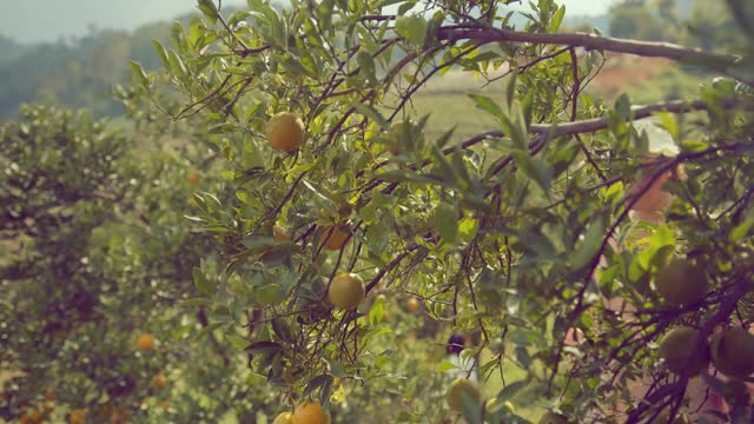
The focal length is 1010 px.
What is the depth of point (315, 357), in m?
1.547
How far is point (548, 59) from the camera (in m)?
1.899
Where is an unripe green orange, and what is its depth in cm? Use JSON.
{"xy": [683, 351], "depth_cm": 127.7}
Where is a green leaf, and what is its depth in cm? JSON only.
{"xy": [588, 245], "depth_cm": 112.8}
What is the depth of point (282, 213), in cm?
159.0
